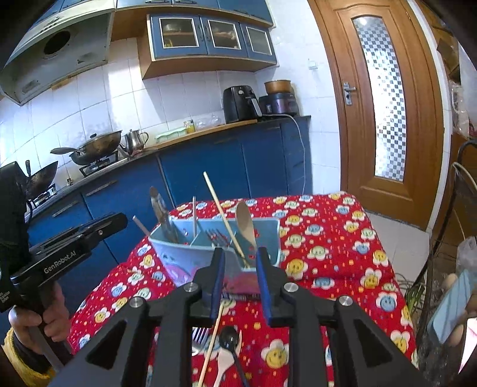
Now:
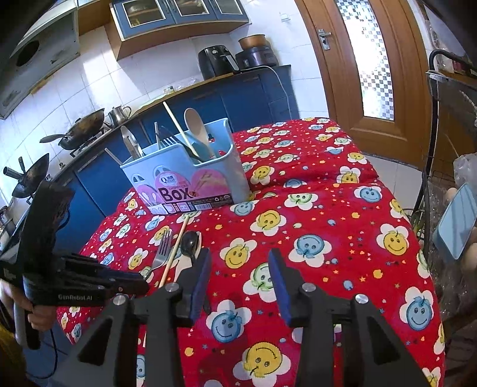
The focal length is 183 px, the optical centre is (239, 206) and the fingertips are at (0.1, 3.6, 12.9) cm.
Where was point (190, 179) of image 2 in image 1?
[231, 278]
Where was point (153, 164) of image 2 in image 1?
[194, 256]
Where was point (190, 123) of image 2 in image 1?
[239, 215]
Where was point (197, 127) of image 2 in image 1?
[244, 221]
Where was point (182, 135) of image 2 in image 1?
[225, 223]
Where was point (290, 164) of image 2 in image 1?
[322, 262]
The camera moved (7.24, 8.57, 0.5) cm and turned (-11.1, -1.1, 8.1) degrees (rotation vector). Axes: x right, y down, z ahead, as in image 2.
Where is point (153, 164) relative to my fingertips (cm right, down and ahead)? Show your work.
Same point in image 1: (194, 256)
Lens distortion: too large to triangulate
Depth: about 23.1 cm
Right of the camera: about -11.9 cm
Down from the camera: about -5.9 cm
From the fingertips = (right, down, depth) - fingertips = (-11.9, -5.9, 23.1) - (0.1, 3.6, 12.9) = (-12.0, -9.5, 10.2) cm
Would closing now pinch that exact spot? no
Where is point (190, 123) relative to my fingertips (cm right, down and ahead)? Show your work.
Same point in image 1: (239, 215)
Lens distortion: too large to triangulate
Depth: about 23.0 cm
Right of the camera: about -6.7 cm
Down from the camera: about -11.6 cm
From the fingertips = (right, down, depth) - fingertips = (-6.7, -11.6, 23.0) - (0.1, 3.6, 12.9) = (-6.8, -15.2, 10.1) cm
Would closing now pinch that exact spot? no
